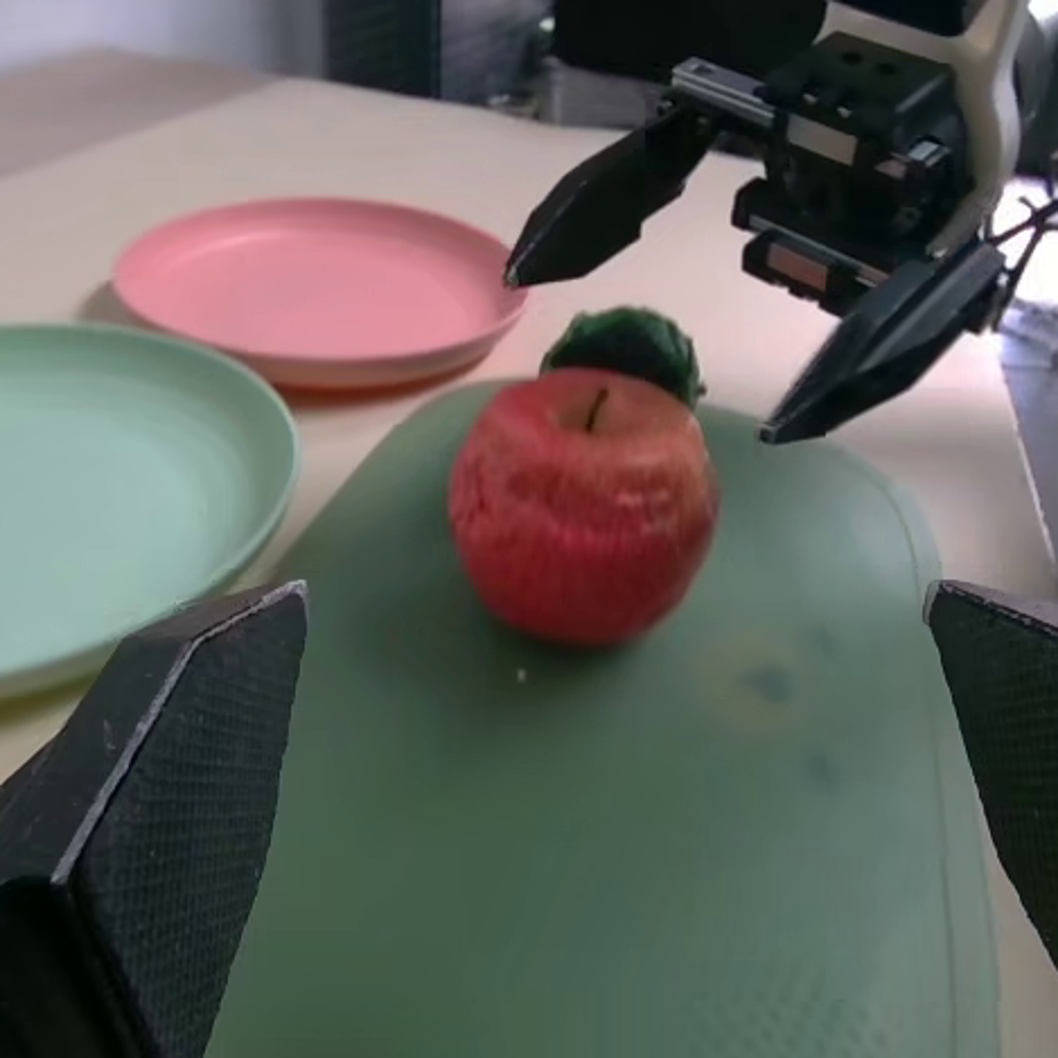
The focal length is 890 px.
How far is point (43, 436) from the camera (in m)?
0.324
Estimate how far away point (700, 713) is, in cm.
24.6
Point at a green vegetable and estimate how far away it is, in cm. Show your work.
Location: (626, 344)
Edges: (564, 332), (698, 365)
Size in pixels = √((698 − 564)² + (365 − 332)²) = 138 px
Real size ≈ 4.8 cm
Depth = focal length × real size ÷ size in pixels = 890 × 4.8 ÷ 138 = 31.0 cm
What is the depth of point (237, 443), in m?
0.319
